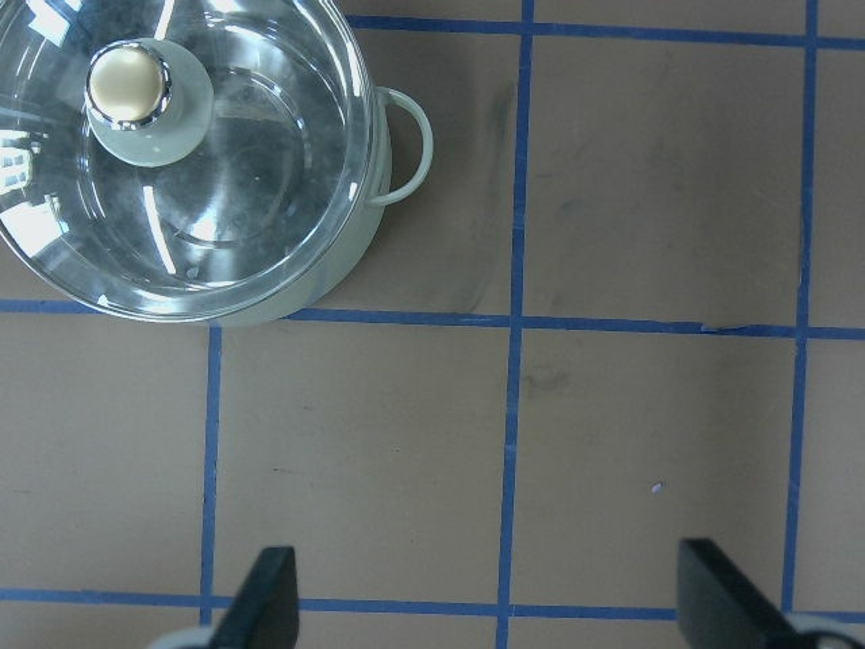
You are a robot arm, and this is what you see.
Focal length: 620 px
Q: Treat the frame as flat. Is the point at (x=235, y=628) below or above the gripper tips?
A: Below
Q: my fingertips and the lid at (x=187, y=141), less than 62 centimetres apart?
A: Yes
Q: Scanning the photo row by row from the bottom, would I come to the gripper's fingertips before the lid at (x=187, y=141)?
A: Yes
